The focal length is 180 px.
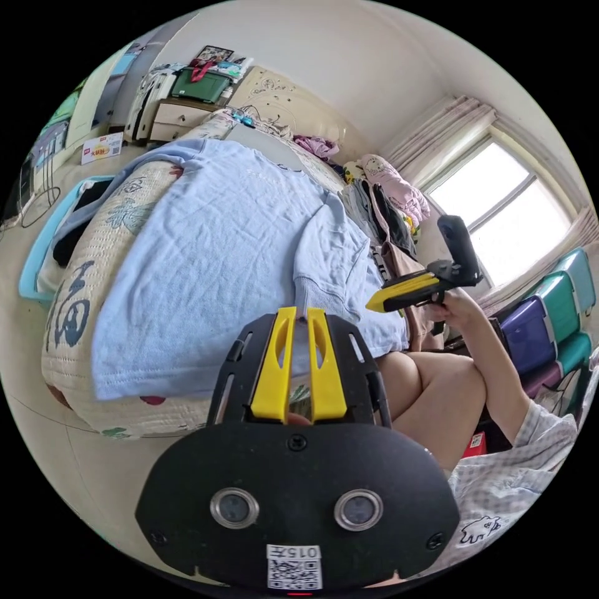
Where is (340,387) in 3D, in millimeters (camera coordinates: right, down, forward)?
(16, 36, 69)

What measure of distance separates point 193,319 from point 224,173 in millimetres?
326

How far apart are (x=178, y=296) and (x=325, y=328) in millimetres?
128

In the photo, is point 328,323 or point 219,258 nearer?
point 328,323

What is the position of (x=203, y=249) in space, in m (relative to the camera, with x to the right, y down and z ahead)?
(-0.111, -0.060, 0.170)

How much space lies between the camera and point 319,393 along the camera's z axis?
0.067m

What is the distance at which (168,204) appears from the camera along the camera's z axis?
16.5 centimetres

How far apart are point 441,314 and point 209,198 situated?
39.0cm

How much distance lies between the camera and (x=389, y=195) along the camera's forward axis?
110.2cm

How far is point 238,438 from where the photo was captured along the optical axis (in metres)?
0.045

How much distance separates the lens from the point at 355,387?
68mm

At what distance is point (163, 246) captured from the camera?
0.141m

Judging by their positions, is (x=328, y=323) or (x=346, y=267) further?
(x=346, y=267)

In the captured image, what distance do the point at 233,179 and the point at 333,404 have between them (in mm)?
398

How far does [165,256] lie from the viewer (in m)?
0.139

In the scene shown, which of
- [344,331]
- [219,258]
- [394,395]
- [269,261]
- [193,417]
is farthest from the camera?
[394,395]

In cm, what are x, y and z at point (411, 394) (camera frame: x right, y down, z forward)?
(22.0, 18.4, 28.8)

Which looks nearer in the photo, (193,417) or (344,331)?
(344,331)

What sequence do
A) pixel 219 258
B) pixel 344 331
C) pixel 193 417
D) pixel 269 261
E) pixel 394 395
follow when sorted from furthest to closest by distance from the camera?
pixel 394 395, pixel 269 261, pixel 219 258, pixel 193 417, pixel 344 331

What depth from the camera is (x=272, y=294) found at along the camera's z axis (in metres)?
0.198

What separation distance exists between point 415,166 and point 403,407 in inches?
88.26

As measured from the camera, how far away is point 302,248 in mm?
268

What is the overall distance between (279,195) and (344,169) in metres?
1.581
